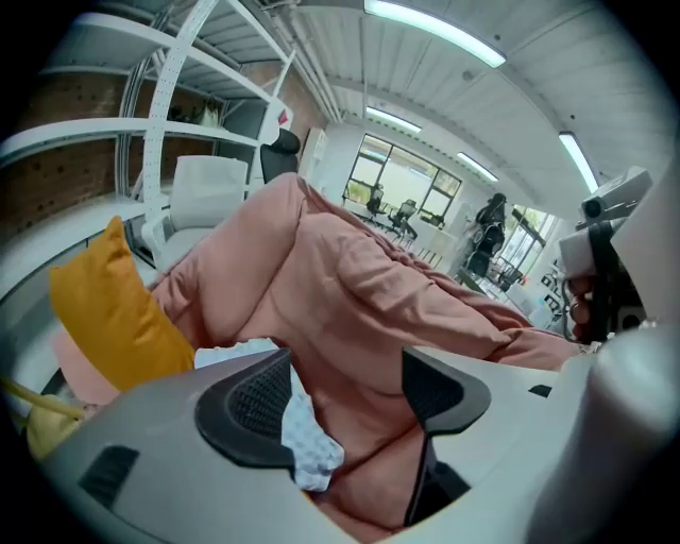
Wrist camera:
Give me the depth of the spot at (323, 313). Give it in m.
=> about 0.24 m
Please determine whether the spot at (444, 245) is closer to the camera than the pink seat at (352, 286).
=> no
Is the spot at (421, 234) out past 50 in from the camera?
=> yes
